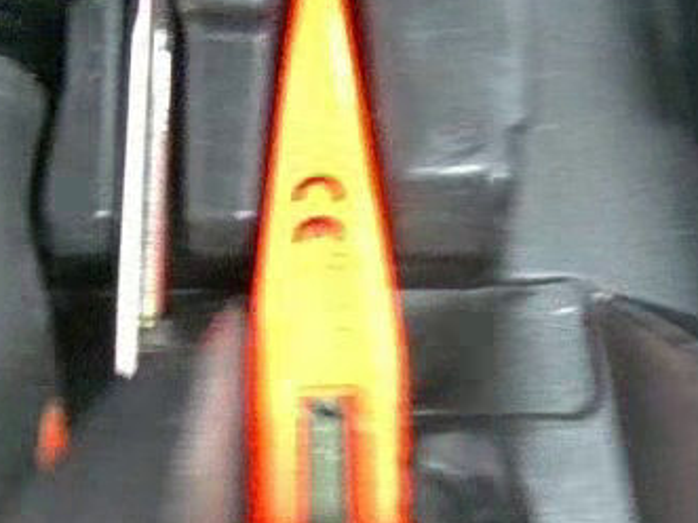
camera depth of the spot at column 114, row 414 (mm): 83
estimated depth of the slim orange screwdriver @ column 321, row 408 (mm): 87
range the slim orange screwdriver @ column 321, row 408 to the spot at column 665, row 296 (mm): 55
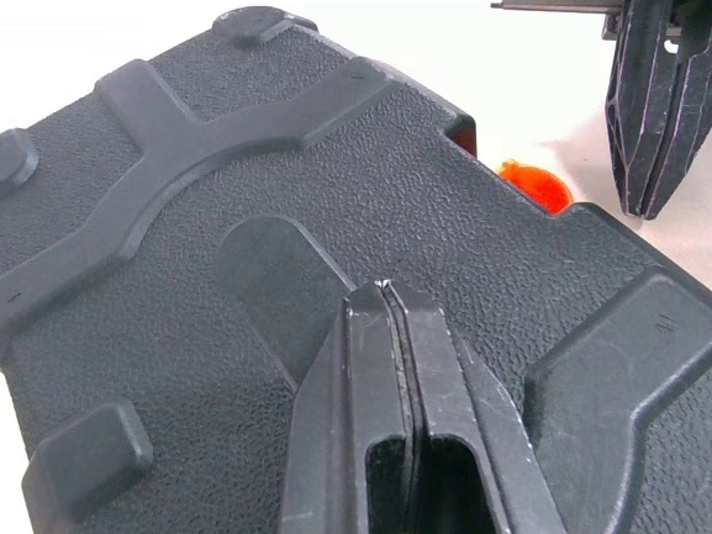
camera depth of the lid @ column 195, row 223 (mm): 127
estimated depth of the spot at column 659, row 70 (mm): 150
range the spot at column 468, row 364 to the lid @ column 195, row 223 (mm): 84
